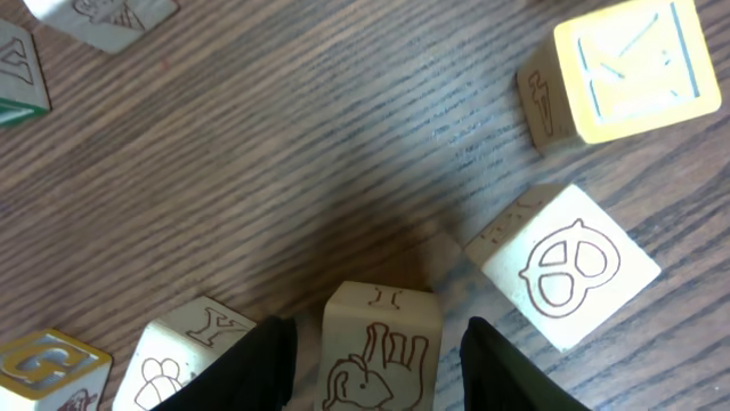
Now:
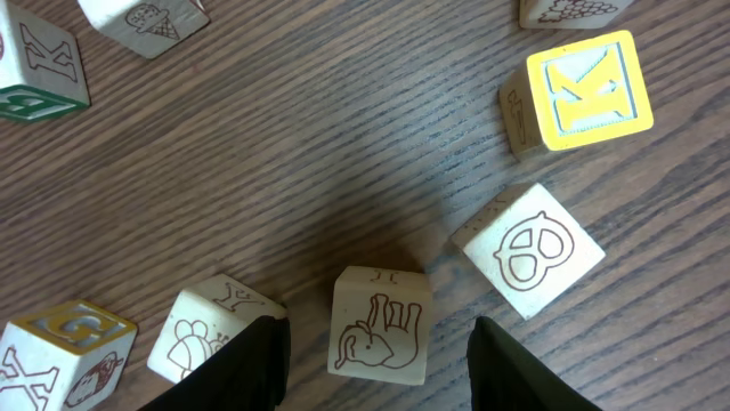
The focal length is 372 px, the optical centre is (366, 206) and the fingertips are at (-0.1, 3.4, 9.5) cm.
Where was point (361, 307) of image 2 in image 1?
[355, 338]
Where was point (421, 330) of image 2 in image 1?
[427, 369]
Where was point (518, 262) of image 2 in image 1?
[550, 282]
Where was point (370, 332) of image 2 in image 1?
[365, 368]
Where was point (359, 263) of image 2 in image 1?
[357, 279]
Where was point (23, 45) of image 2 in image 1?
out of view
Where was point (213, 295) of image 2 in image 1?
[188, 326]
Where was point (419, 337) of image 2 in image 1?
[424, 377]
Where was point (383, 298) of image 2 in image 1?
[382, 328]
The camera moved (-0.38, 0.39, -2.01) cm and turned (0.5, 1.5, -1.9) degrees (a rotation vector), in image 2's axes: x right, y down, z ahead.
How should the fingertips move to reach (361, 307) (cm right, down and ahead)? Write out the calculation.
In image 1: (355, 338)
Lens distortion: small
Without the rotation = (355, 338) rotated by (-0.5, -1.5, 1.9) degrees = (341, 341)
Shift in y = 341 - 307 = 34 px
Pixels from centre = 341 - 206 = 135 px
Depth = (focal length · move down - pixels from centre · move ahead) / shift = (372 · 0.39 - 135 · (-2.01)) / 34 = (145.08 - (-271.35)) / 34 = 416.43 / 34 = 12.2 cm
Right of the camera = (x - centre x) · depth / focal length = (361 - 366) · 12.2 / 372 = -0.2 cm
Down from the camera = (y - centre y) · depth / focal length = (307 - 206) · 12.2 / 372 = 3.3 cm
From the fingertips = (right, down, depth) - fingertips = (-0.2, 3.3, 12.2) - (-0.1, 3.4, 9.5) = (-0.1, -0.1, 2.7) cm
Between the fingers? no
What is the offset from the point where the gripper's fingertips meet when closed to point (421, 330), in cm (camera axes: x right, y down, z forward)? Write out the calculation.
In image 1: (427, 369)
Lens distortion: small
Without the rotation = (427, 369) rotated by (-0.5, -1.5, 1.9) degrees = (412, 374)
Shift in y = 374 - 330 = 44 px
Pixels from centre = 374 - 206 = 168 px
Depth = (focal length · move down - pixels from centre · move ahead) / shift = (372 · 0.39 - 168 · (-2.01)) / 44 = (145.08 - (-337.68)) / 44 = 482.76 / 44 = 11.0 cm
Right of the camera = (x - centre x) · depth / focal length = (421 - 366) · 11.0 / 372 = 1.6 cm
Down from the camera = (y - centre y) · depth / focal length = (330 - 206) · 11.0 / 372 = 3.7 cm
From the fingertips = (right, down, depth) - fingertips = (1.6, 3.7, 11.0) - (-0.1, 3.4, 9.5) = (1.7, 0.3, 1.5) cm
Between the fingers? maybe
